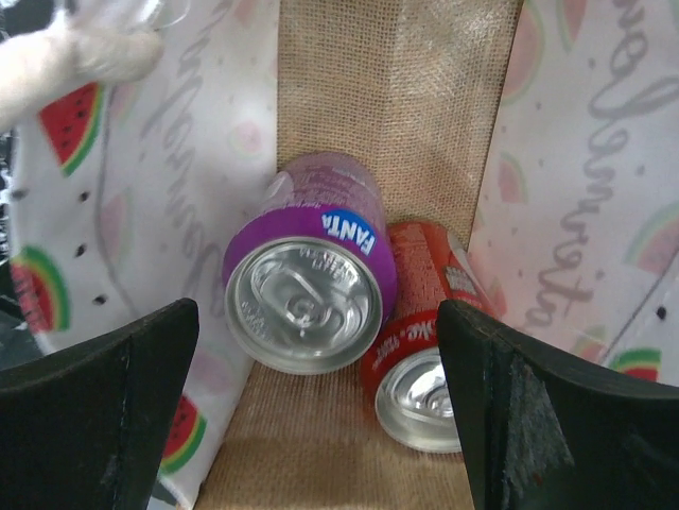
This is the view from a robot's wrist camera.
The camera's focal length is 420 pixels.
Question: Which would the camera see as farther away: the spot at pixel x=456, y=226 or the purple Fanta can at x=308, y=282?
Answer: The spot at pixel x=456, y=226

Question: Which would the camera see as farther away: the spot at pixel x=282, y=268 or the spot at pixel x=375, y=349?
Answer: The spot at pixel x=375, y=349

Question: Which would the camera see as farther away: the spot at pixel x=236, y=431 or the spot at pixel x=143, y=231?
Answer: The spot at pixel x=236, y=431

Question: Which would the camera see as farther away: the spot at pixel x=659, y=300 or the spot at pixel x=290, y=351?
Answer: The spot at pixel x=290, y=351

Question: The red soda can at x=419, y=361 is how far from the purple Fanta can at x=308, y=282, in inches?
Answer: Approximately 2.0 inches

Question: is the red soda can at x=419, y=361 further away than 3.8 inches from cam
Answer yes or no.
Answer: Yes

